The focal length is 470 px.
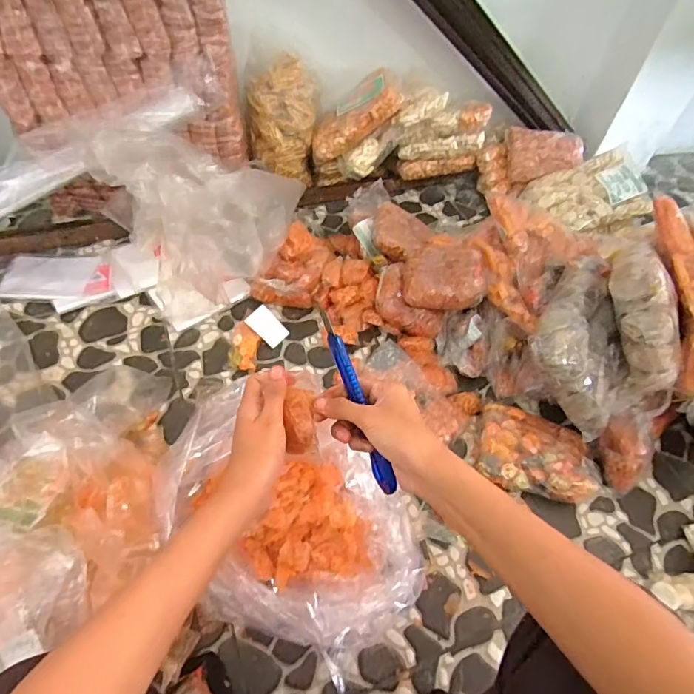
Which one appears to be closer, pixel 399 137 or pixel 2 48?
pixel 2 48

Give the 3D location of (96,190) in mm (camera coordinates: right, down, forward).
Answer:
(-561, -350, 1044)

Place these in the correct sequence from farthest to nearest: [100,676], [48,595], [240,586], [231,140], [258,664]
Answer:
[231,140] → [258,664] → [240,586] → [48,595] → [100,676]

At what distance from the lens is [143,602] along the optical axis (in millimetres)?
280

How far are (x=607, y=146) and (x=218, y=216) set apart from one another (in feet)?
3.44

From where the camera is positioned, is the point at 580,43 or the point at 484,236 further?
the point at 580,43

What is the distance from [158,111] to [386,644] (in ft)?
3.23

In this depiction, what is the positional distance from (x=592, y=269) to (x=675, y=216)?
15.9 cm

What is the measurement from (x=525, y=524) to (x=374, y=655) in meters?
0.44

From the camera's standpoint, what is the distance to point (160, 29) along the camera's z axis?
842mm

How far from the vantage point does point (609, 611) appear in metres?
0.28

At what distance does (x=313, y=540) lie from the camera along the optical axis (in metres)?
0.64

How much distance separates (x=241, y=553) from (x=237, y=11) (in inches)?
39.23

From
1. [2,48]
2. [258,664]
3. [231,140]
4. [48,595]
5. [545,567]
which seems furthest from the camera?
[231,140]

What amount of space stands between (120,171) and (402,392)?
0.66 metres

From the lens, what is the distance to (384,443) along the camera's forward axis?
359 mm

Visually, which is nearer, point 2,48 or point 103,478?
point 103,478

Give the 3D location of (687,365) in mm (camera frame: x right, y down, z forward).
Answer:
(536, 29, 734)

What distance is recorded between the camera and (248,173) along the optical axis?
2.566 ft

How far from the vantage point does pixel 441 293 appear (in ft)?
2.89

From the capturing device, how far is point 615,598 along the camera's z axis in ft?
0.91

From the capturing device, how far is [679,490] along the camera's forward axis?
820mm

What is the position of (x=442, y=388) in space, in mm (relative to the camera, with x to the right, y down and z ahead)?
(179, 77, 876)
